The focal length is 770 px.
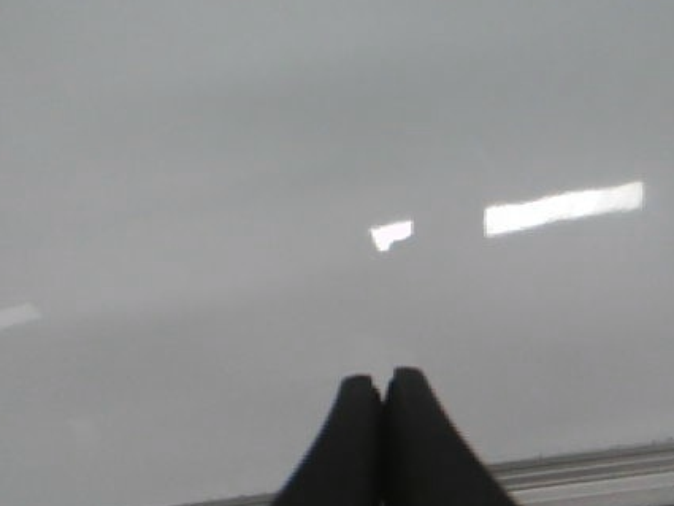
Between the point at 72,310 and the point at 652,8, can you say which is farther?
the point at 72,310

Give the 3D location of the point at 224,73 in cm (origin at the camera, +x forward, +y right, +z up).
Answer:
(23.2, -3.3, 5.3)

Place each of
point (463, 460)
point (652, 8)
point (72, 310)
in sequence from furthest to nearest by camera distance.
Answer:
point (72, 310) → point (652, 8) → point (463, 460)

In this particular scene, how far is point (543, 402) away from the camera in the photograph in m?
0.233

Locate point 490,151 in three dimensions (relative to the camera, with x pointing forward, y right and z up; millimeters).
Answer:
(227, 46, 30)

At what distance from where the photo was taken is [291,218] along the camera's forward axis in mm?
236

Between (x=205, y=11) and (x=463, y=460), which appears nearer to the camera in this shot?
(x=463, y=460)

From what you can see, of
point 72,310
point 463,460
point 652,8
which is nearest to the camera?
point 463,460

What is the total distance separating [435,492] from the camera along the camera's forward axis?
8.1 centimetres

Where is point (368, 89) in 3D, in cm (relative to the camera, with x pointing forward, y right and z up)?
(22.8, 0.9, 4.8)

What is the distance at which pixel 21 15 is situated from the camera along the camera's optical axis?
23.7 centimetres

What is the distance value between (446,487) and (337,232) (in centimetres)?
15.6

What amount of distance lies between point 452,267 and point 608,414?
0.064 meters

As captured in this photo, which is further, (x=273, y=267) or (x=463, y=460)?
(x=273, y=267)

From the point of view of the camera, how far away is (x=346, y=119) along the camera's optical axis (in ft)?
0.755

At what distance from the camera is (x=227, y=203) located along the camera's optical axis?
238 millimetres

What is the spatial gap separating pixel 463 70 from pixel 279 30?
0.056 metres

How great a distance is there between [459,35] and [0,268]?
0.157m

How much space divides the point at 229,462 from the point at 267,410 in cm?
2.1

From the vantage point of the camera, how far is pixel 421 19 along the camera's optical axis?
0.225 m

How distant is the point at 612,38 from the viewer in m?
0.222

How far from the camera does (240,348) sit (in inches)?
9.59

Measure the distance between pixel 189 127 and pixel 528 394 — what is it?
130mm
